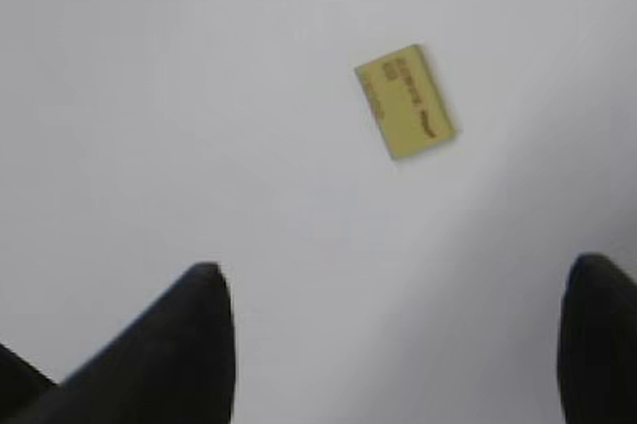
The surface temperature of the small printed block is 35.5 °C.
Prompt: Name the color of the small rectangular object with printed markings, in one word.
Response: Yellow

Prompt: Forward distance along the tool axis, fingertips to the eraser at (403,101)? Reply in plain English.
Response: 12.6 cm or so.

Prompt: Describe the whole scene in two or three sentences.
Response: A pale, mostly empty surface fills the view, with a soft shadow toward the right. A small yellow rectangular block with reddish-brown markings lies near the top, slightly right of center. Two dark gripper fingers reach in from the bottom left and bottom right.

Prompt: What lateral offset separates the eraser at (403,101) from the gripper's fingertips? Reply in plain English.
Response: It comes to 0.4 cm right.

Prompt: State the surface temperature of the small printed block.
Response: 35.5 °C

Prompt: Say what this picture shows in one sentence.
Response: A small yellow block with reddish-brown printing lies on a plain pale surface, with two dark gripper fingers at the bottom of the view.

